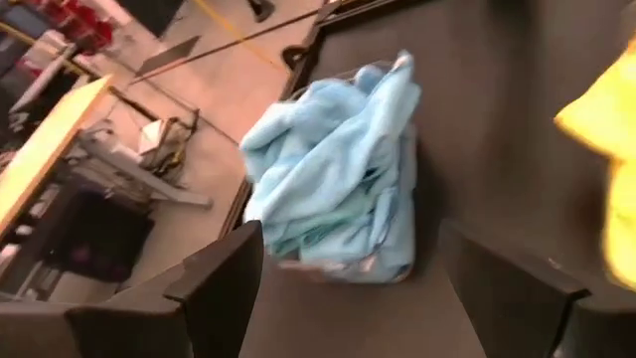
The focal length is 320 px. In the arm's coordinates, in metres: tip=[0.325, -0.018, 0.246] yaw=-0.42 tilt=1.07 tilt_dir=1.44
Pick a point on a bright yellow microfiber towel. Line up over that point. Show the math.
Bright yellow microfiber towel: at (597, 118)
Where the gripper would land: (462, 351)
Offset right in the image ≈ 0.141 m
Offset up in the image ≈ 0.122 m
Image right, in the arm's axes = (cos(yaw), sin(yaw)) = (cos(-0.42), sin(-0.42)) = (0.913, -0.408)
Image up, in the arm's axes = (-sin(yaw), cos(yaw)) = (0.408, 0.913)
Move = offset right × image right + offset up × image up = 0.141 × (0.913, -0.408) + 0.122 × (0.408, 0.913) = (0.179, 0.054) m
New position = tip + move = (0.325, -0.018) + (0.179, 0.054) = (0.504, 0.036) m
Distance to move = √(0.179² + 0.054²) = 0.187 m
Lined up already (within 0.02 m)? 0.187 ≥ 0.02, so no
